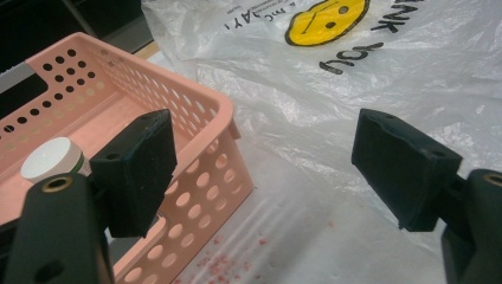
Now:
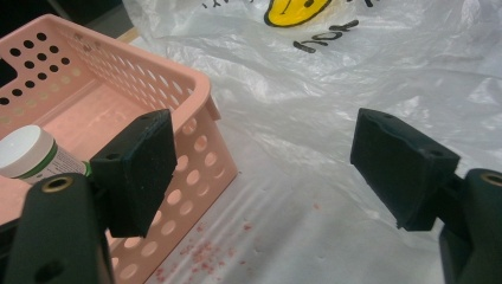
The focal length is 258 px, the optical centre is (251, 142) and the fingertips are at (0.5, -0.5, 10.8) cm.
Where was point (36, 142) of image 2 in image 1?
[67, 153]
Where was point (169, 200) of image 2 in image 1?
[190, 214]
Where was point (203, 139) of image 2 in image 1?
[223, 157]
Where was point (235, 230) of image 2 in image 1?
[250, 244]
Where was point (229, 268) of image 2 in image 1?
[244, 281]
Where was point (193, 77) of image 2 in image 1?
[216, 98]
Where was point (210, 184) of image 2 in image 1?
[227, 198]
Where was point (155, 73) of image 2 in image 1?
[178, 92]
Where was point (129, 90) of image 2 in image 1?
[150, 104]
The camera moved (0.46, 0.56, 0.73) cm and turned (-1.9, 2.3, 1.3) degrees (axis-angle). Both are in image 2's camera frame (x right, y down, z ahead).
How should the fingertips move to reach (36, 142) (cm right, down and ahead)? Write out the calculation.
Match in image 1: (67, 153)
Lens distortion: small
Corrected for the turn = (67, 153) rotated by (1.9, -2.3, -1.3) degrees = (51, 149)
Parallax in x = 51 - 36 = 15 px
Pixels from centre = 51 - 251 = -200 px
Depth = (focal length * move right - pixels from centre * move ahead) / parallax = (258 * 0.46 - (-200) * 0.73) / 15 = (118.68 - (-146)) / 15 = 264.68 / 15 = 17.6 cm
Right of the camera = (x - centre x) * depth / focal length = (36 - 251) * 17.6 / 258 = -14.7 cm
Down from the camera = (y - centre y) * depth / focal length = (142 - 142) * 17.6 / 258 = 0.0 cm
Offset = (right, down, depth) - fingertips = (-14.7, 0.0, 17.6) - (0.5, -0.5, 10.8) = (-15.2, 0.5, 6.8) cm
Between the fingers? no
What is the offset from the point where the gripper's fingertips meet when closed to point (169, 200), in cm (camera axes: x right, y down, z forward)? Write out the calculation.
Match in image 1: (190, 214)
Lens distortion: small
Corrected for the turn = (190, 214) rotated by (1.9, -2.3, -1.3) degrees = (181, 207)
Parallax in x = 181 - 169 = 12 px
Pixels from centre = 181 - 251 = -70 px
Depth = (focal length * move right - pixels from centre * move ahead) / parallax = (258 * 0.46 - (-70) * 0.73) / 12 = (118.68 - (-51.1)) / 12 = 169.78 / 12 = 14.1 cm
Right of the camera = (x - centre x) * depth / focal length = (169 - 251) * 14.1 / 258 = -4.5 cm
Down from the camera = (y - centre y) * depth / focal length = (200 - 142) * 14.1 / 258 = 3.2 cm
Offset = (right, down, depth) - fingertips = (-4.5, 3.2, 14.1) - (0.5, -0.5, 10.8) = (-5.0, 3.7, 3.3) cm
Between the fingers? no
